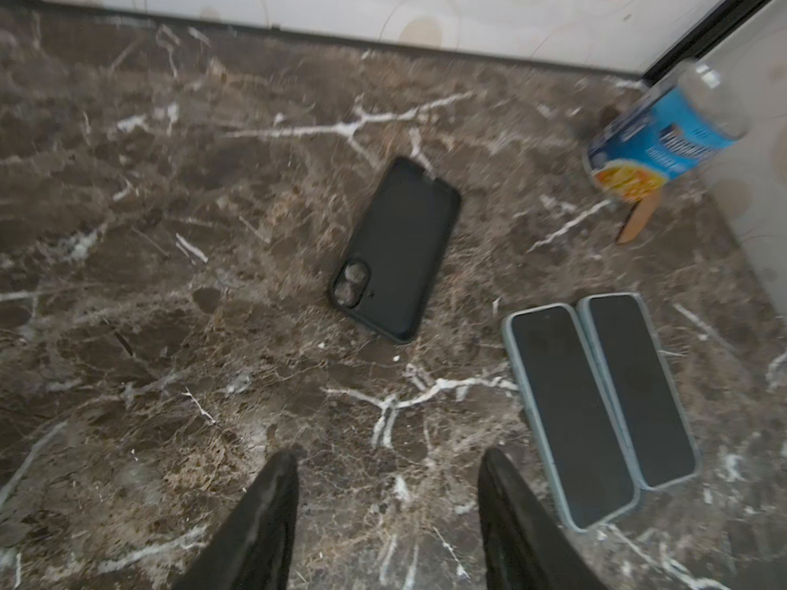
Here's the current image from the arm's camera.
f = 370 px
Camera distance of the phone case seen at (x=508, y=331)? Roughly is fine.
~29 centimeters
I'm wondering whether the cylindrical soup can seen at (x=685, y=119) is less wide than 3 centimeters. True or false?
false
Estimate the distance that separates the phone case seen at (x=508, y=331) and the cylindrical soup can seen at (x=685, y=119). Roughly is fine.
~24 centimeters
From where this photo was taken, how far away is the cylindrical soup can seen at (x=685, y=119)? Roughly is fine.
~32 centimeters
